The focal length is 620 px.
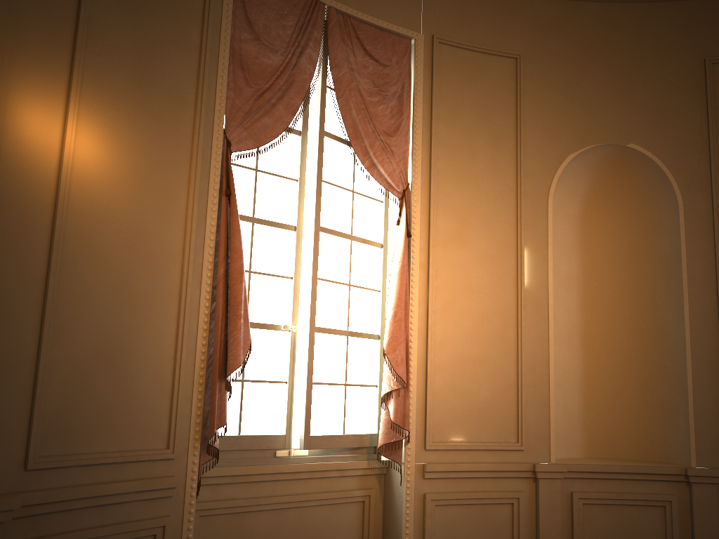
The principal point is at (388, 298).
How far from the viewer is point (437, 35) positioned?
4.32 m

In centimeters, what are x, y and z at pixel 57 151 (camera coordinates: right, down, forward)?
(-138, -61, 259)

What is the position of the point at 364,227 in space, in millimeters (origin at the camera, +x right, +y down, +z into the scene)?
(-160, -467, 4119)

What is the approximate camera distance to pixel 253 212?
3.69 metres

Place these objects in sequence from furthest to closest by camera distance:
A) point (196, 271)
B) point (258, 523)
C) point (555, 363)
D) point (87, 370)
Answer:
point (555, 363), point (258, 523), point (196, 271), point (87, 370)

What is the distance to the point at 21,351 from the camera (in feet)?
7.93

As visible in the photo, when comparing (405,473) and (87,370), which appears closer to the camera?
(87,370)

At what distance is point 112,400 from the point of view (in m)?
2.75

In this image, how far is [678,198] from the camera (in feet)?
14.4

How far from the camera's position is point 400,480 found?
3.92m

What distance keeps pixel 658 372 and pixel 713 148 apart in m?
1.63

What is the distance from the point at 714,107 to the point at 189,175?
144 inches

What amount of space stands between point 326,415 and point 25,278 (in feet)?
6.05

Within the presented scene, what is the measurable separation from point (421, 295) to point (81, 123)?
85.5 inches

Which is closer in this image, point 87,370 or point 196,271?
point 87,370

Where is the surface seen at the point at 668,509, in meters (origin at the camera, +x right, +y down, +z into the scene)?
(1.83, 1.38, 4.07)

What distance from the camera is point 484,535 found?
3951 millimetres

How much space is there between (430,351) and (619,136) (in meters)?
2.13

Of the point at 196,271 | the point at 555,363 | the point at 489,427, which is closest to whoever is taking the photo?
the point at 196,271

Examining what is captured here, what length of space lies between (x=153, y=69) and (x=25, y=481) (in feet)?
6.40

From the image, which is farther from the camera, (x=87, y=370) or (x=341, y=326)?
(x=341, y=326)

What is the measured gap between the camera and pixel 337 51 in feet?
12.9

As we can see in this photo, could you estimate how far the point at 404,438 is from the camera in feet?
12.5
